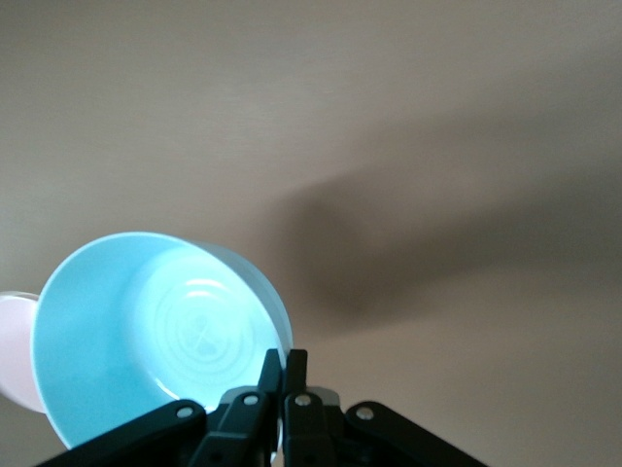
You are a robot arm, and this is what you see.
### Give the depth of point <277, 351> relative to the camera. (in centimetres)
~15.3 cm.

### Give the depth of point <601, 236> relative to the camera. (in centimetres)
~24.6 cm.

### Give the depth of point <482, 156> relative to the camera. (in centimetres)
~24.5 cm.

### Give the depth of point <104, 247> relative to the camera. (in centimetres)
~16.2 cm.

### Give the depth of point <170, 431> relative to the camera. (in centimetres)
~10.1 cm.

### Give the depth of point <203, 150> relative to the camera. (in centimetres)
~28.8 cm.

